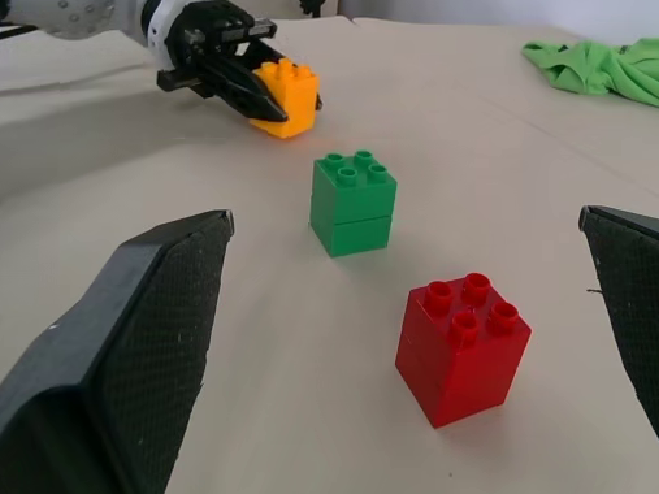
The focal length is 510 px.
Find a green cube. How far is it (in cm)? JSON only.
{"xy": [356, 237], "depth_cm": 26.1}
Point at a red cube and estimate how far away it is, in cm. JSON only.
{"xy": [463, 341], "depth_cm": 16.3}
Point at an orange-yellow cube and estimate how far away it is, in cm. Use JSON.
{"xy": [293, 85], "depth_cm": 34.9}
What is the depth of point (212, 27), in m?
0.34
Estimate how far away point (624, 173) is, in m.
0.40
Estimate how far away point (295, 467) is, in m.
0.16
